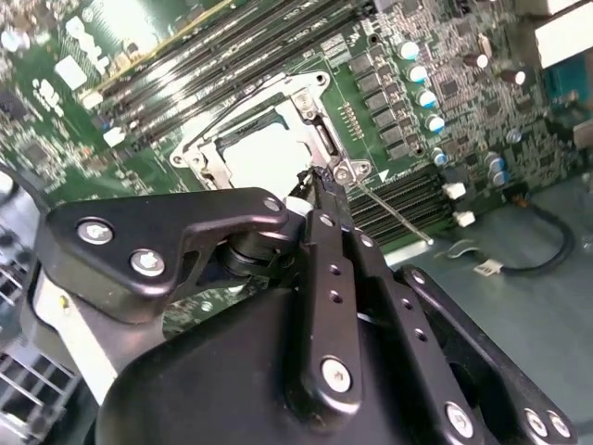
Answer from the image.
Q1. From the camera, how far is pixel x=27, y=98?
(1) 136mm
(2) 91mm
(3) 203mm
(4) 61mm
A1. (3)

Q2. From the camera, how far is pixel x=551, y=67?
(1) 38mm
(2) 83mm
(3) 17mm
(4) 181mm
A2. (4)

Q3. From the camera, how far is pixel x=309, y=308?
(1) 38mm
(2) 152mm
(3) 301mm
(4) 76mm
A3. (4)

